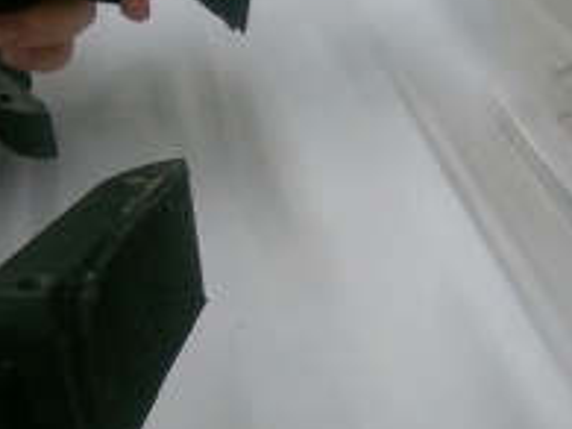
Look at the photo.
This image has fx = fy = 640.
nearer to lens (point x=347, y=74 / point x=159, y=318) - point x=159, y=318
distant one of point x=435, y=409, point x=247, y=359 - point x=247, y=359
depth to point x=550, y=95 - 9.8 inches
